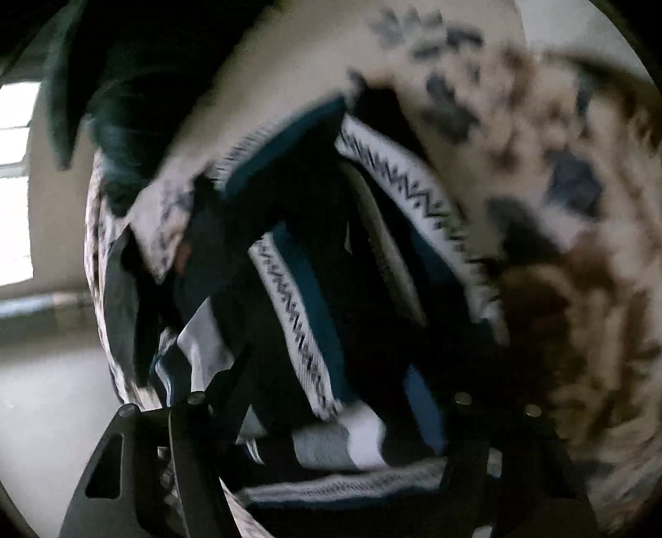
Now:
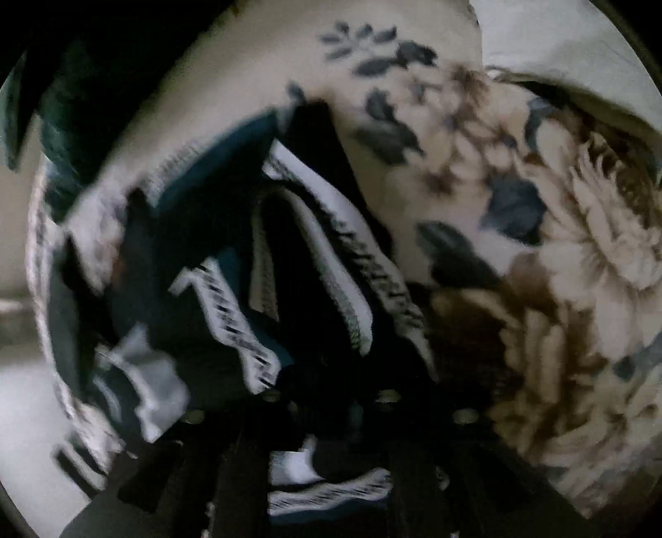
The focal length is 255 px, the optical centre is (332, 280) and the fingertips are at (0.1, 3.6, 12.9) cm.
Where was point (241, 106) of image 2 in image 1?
[304, 93]
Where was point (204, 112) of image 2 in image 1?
[266, 101]
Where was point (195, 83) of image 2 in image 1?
[250, 76]
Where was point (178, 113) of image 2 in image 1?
[238, 104]
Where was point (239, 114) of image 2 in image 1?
[304, 100]
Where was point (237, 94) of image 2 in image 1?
[298, 82]
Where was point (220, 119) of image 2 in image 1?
[285, 106]
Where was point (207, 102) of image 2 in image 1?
[266, 92]
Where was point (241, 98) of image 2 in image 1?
[303, 85]
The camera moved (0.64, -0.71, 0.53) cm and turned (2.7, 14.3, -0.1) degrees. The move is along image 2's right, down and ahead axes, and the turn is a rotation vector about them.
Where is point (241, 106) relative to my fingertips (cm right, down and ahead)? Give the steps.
In image 1: (304, 93)
Lens distortion: too large to triangulate
Estimated depth ~ 13.8 cm
Right of the camera ~ -6.3 cm
Down from the camera ~ -12.1 cm
Offset = (right, down, depth) - fingertips = (-6.3, -12.1, 13.8) - (0.1, 3.6, 12.9) = (-6.4, -15.7, 0.9) cm
Between the fingers? no
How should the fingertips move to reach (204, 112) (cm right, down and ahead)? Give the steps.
In image 1: (266, 101)
Lens distortion: too large to triangulate
Estimated depth ~ 14.8 cm
Right of the camera ~ -10.0 cm
Down from the camera ~ -13.2 cm
Offset = (right, down, depth) - fingertips = (-10.0, -13.2, 14.8) - (0.1, 3.6, 12.9) = (-10.1, -16.8, 1.9) cm
Between the fingers? no
